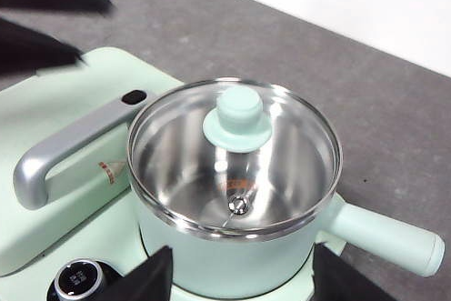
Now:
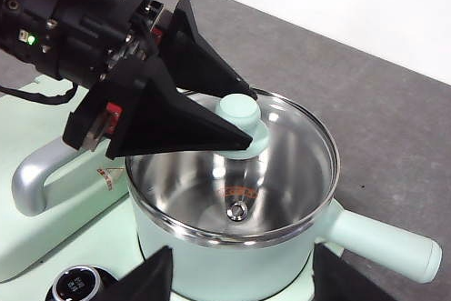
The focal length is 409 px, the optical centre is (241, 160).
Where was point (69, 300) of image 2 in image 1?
[71, 294]
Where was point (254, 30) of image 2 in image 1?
[255, 23]
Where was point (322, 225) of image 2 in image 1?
[324, 218]
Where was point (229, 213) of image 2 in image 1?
[231, 206]
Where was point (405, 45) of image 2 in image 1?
[407, 38]
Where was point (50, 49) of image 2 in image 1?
moved
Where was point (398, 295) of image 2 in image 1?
[400, 288]
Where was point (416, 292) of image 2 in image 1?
[418, 286]
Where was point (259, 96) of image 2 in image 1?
[261, 89]
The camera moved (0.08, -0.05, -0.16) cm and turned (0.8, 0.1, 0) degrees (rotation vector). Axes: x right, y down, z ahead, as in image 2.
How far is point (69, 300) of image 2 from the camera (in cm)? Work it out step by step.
Same point in image 1: (71, 294)
Lens distortion: small
Without the rotation = (71, 294) rotated by (-0.8, -0.1, 0) degrees = (69, 300)
Disparity in x = 69 - 69 = 0 px, too small to triangulate
Estimated depth ~ 28.9 cm
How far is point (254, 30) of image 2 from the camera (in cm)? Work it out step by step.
Same point in image 1: (255, 23)
Lens distortion: small
Without the rotation = (255, 23) rotated by (-0.8, -0.1, 0) degrees = (254, 29)
Disparity in y = 29 - 30 = -1 px, too small to triangulate
Estimated depth ~ 75.0 cm
